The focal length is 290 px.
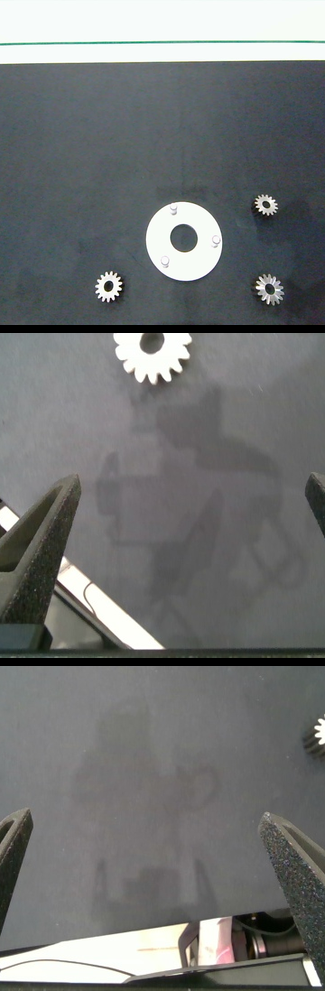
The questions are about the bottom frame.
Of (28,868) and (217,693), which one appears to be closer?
(28,868)

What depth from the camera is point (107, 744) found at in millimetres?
338

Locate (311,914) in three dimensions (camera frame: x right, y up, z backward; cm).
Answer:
(4.6, -2.7, -9.8)

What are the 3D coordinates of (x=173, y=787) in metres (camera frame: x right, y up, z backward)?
(0.011, 0.047, -0.337)

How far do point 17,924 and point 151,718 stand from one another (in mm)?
285

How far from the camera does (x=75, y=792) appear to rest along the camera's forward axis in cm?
33.1

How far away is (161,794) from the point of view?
1.102 ft

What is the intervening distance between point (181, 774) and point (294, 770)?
0.404ft

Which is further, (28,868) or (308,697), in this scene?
(308,697)

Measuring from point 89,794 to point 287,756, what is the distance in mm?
226

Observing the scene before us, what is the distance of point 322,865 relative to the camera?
0.10 meters

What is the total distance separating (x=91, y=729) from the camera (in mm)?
338

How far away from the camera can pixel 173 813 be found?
0.34 meters

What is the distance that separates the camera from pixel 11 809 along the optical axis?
0.33 meters

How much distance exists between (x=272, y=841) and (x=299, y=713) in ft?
0.93

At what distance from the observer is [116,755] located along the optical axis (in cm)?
33.7

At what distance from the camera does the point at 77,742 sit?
33.6cm

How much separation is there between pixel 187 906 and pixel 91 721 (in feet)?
0.79

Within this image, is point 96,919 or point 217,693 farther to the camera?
point 217,693

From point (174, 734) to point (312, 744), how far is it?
147mm

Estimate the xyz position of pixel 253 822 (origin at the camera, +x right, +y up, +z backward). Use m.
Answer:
(0.098, 0.007, -0.338)
